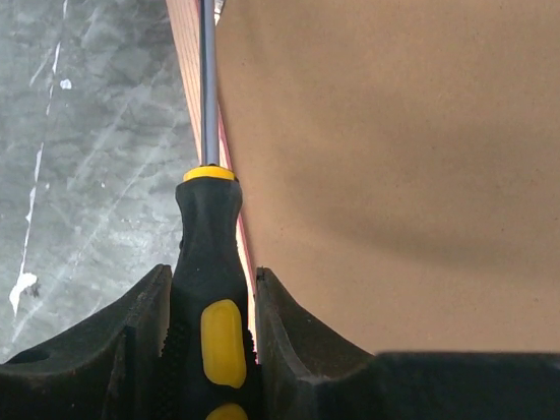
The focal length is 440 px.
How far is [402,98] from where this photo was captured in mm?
221

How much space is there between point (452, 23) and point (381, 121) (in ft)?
0.18

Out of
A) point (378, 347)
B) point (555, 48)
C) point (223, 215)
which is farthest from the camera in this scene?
point (378, 347)

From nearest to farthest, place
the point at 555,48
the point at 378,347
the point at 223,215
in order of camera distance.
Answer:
the point at 223,215
the point at 555,48
the point at 378,347

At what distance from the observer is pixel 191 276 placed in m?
0.12

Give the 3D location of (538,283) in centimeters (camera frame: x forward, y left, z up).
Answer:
(22.9, -12.6, -3.6)

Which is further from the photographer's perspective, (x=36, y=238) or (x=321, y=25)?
(x=36, y=238)

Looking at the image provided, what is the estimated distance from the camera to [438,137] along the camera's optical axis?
222 millimetres

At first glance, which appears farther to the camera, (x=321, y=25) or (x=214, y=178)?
(x=321, y=25)

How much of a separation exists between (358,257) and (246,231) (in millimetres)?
60

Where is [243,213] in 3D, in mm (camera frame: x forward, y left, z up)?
(236, 20, -2)

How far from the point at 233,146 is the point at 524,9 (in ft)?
0.49

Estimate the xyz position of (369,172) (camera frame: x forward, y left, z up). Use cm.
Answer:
(22.7, -4.4, 1.9)

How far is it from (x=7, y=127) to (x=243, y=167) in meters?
0.15

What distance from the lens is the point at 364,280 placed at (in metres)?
0.24

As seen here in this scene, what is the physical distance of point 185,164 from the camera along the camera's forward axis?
9.58 inches

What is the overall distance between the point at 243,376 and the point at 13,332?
0.793 ft

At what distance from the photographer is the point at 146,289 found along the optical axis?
4.48 inches

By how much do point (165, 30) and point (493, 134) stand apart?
17.2 cm

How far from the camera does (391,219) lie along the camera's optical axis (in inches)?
9.05

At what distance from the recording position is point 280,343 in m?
0.08

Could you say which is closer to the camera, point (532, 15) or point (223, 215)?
point (223, 215)

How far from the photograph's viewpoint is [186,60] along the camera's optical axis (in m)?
0.22
